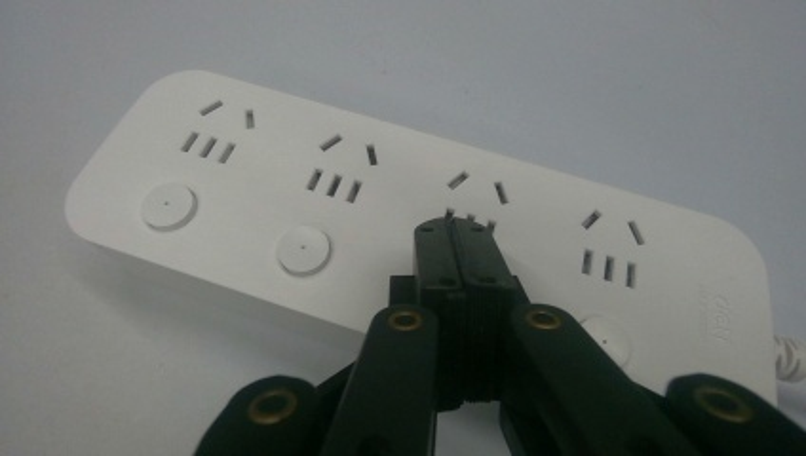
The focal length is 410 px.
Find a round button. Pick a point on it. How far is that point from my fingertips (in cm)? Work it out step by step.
Where the fingertips would meet: pixel (434, 259), depth ≈ 11.2 cm
Round button: pixel (170, 204), depth ≈ 11.5 cm
Forward = object depth - fingertip depth = 11.5 - 11.2 = 0.3 cm
Right of the fingertips ≈ -7.4 cm
Down from the fingertips ≈ -1.5 cm
Distance = sqrt(forward^2 + right^2 + down^2) = sqrt(0.3^2 + (-7.4)^2 + (-1.5)^2) = 7.6 cm
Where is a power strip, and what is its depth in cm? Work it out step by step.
Pixel: (267, 192)
Edges: (99, 148), (772, 341)
Size in the image = sqrt((772 - 99)^2 + (341 - 148)^2) = 700 px
Actual size ≈ 19.8 cm
Depth = focal length * actual size / size in the image = 410 * 19.8 / 700 = 11.6 cm
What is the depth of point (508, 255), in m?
0.116
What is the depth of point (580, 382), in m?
0.058
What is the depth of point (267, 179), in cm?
12.2
